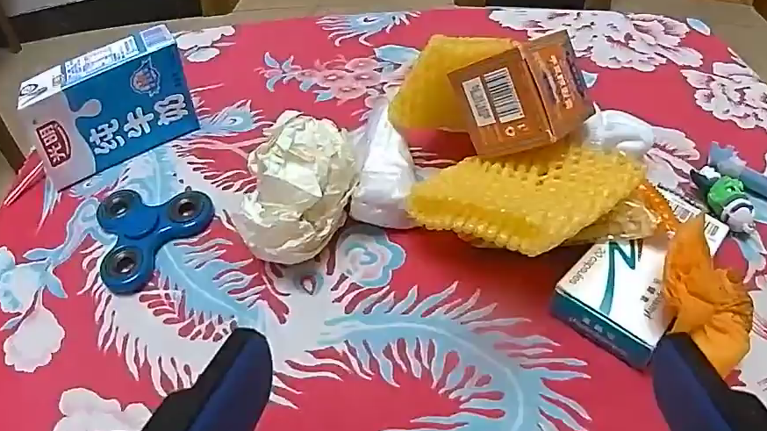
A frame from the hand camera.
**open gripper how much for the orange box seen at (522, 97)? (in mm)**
59 millimeters.

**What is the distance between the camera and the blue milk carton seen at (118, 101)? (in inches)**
10.6 inches.

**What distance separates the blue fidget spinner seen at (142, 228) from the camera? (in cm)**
23.9 centimeters.

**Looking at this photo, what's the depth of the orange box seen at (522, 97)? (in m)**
0.226 meters.

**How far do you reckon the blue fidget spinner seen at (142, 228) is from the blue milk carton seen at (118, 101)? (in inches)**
3.5 inches.

